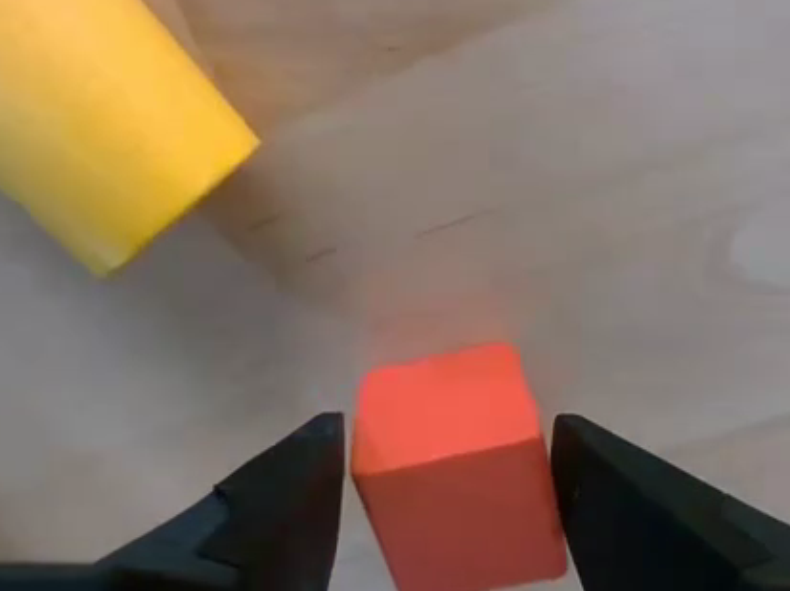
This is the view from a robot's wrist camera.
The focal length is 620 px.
Which way to the yellow block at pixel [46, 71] from the tool tip, left or right?
Left

Determine, in the wrist camera frame, whether the TCP must shift up or down to point straight at the yellow block.
Up

